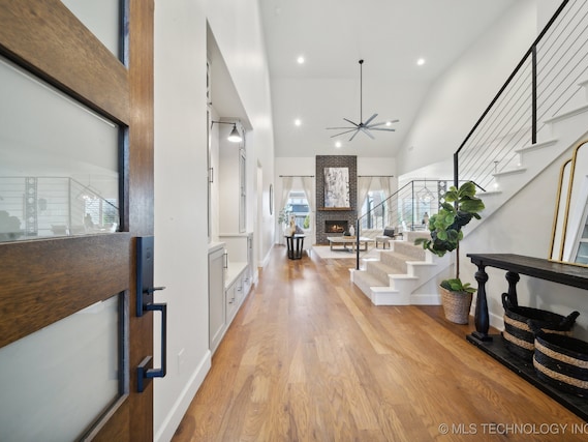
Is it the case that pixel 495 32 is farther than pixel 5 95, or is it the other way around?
pixel 495 32

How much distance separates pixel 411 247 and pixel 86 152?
12.1 feet

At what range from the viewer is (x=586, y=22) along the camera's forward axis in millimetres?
3408

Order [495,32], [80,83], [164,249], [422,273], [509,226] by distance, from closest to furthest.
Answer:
[80,83] < [164,249] < [509,226] < [422,273] < [495,32]

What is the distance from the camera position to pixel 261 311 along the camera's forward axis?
291 cm

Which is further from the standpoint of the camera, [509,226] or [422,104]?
[422,104]

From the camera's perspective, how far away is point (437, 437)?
126 centimetres

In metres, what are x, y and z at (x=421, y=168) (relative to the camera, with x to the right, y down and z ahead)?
(4.15, -1.72, 8.14)

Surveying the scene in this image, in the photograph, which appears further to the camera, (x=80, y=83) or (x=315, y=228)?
(x=315, y=228)

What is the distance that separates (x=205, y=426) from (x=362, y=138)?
9195 mm

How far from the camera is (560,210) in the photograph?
73.0 inches

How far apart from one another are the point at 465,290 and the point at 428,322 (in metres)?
0.50

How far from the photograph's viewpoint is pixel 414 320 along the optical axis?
2645 millimetres

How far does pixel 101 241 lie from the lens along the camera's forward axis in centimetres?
55

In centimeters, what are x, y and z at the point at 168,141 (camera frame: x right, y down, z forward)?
(-64, -41, 129)

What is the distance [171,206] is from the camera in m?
1.29

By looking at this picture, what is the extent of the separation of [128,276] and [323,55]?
24.7 feet

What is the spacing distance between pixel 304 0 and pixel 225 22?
3.90 meters

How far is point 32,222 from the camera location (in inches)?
17.6

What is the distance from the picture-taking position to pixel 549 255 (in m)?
1.87

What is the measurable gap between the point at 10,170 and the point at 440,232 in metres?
3.03

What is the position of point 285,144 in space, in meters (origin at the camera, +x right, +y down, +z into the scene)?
(-0.30, -2.84, 9.33)

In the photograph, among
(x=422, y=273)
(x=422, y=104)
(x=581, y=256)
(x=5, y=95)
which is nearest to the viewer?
(x=5, y=95)
